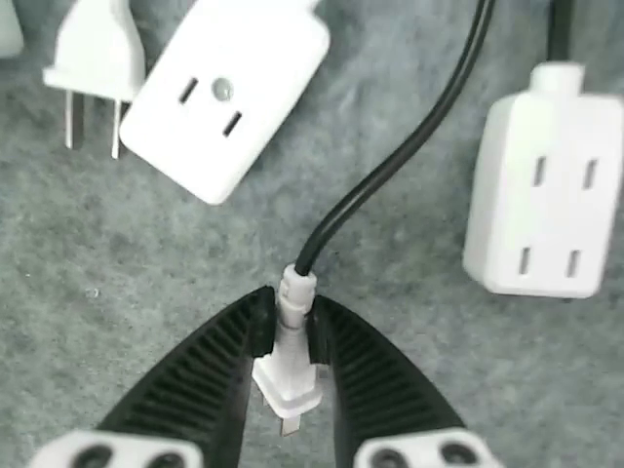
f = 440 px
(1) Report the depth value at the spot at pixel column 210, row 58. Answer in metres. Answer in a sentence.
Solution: From where the picture was taken, the spot at pixel column 210, row 58 is about 0.107m away.
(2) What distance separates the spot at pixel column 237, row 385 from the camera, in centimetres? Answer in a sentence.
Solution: In camera coordinates, the spot at pixel column 237, row 385 has a depth of 9.7cm.
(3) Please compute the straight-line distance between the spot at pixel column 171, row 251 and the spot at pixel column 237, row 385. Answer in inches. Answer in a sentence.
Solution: Going straight from the spot at pixel column 171, row 251 to the spot at pixel column 237, row 385 covers 2.2in.
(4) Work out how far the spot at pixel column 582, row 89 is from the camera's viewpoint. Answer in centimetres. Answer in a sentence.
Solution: The spot at pixel column 582, row 89 appears at a camera distance of 11.9cm.
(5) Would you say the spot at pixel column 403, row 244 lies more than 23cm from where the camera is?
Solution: no
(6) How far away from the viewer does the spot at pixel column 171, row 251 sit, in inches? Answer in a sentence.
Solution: The spot at pixel column 171, row 251 has a depth from the camera of 5.4in.
